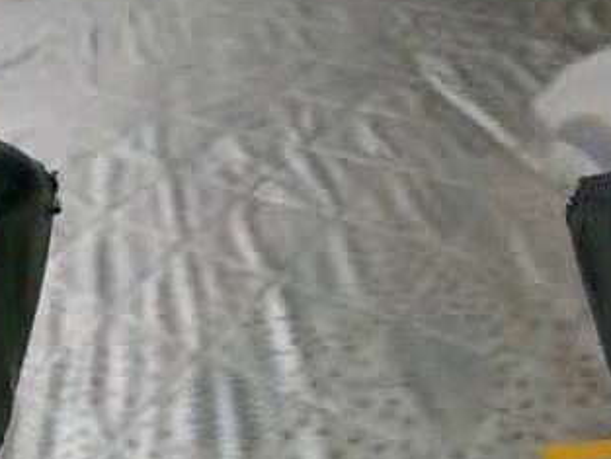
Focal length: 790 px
Can you tell how far the spot at pixel <305, 438> is from the camera? 543 mm.
Say whether the spot at pixel <30, 227> is located less than 180 mm from the camera that shot this. (Y/N) Y.
Now find how far the spot at pixel <194, 424> is from the spot at pixel <305, 438>. 78 mm.
depth from camera for the spot at pixel <309, 448> 538 mm.
Relative to the spot at pixel <346, 209>, how far back does the spot at pixel <408, 38> sit? 270 mm.
Given the spot at pixel <162, 49> and the spot at pixel <194, 424>, return the one farther from the camera. The spot at pixel <162, 49>.
